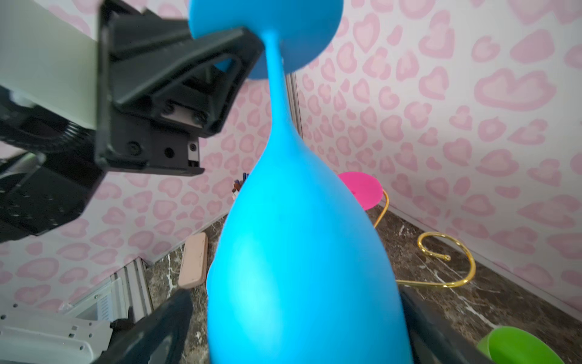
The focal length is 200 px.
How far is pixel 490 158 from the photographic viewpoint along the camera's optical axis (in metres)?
0.428

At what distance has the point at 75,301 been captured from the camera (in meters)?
0.620

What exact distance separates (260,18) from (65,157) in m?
0.187

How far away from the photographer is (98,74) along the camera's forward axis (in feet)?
0.381

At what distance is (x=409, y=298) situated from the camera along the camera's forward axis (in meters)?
0.082

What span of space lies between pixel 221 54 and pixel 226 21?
0.047 ft

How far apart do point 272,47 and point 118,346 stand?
0.121m

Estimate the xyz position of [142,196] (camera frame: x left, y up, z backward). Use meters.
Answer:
(0.459, -0.038, -0.635)

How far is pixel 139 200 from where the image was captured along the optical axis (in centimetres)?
63.4

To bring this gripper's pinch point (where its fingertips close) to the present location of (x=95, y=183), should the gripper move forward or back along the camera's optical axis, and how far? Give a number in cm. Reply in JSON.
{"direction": "forward", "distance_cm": 9.0}

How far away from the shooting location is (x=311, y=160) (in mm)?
83

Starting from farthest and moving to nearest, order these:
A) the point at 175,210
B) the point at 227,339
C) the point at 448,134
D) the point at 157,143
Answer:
the point at 175,210
the point at 448,134
the point at 157,143
the point at 227,339

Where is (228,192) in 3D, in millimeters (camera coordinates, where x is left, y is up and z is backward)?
(248, -36, -828)

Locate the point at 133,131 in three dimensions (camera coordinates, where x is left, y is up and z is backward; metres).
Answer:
(0.089, 0.028, -0.116)

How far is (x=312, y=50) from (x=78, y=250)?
813mm

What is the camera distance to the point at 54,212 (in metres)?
0.180

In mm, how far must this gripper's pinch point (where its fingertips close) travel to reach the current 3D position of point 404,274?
545

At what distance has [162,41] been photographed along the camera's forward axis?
0.104 meters

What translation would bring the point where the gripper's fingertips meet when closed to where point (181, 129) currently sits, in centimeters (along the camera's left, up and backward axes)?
(7.5, 8.5, -4.9)

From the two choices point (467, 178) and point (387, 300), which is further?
point (467, 178)

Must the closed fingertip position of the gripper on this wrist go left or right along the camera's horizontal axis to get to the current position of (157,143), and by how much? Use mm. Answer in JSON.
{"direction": "left", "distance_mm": 86}

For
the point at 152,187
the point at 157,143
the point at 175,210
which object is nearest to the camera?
the point at 157,143

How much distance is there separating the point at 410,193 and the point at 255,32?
65.7 cm

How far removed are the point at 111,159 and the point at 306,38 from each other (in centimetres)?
12.3

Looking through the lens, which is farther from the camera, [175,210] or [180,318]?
[175,210]

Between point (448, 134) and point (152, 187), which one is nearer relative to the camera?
point (448, 134)

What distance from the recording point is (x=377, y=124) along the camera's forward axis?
59.7 centimetres
